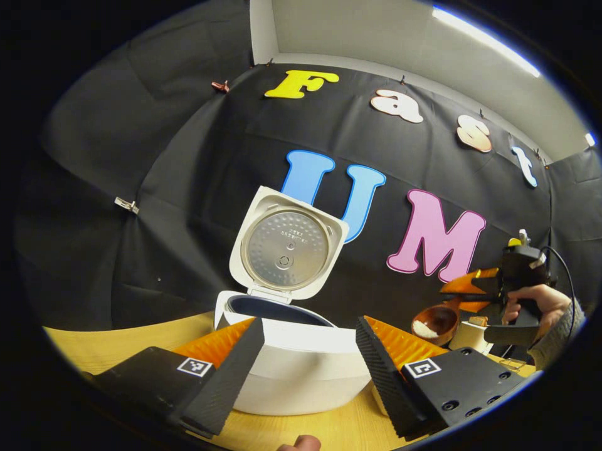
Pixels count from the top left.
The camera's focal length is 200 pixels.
Input: I wonder if the point at (153, 247) is further away from the camera than the point at (277, 212). (Y/N)
Output: Y.
Input: Give me the range from the camera to the point at (406, 188). Roughly is fine.
Output: 58 centimeters.
Input: Distance from camera to the point at (242, 229) minus distance to the point at (395, 365): what is it? Roughly is fine.
Output: 34 centimeters.
Input: dist the point at (277, 212) to the point at (202, 116)? Roughly is fine.
Output: 69 centimeters.
Input: Depth reading at the point at (155, 161)? Roughly is fine.
Output: 57 centimeters.
Input: How much distance separates the camera from the point at (202, 116)? Roughly is fine.
Output: 68 centimeters.
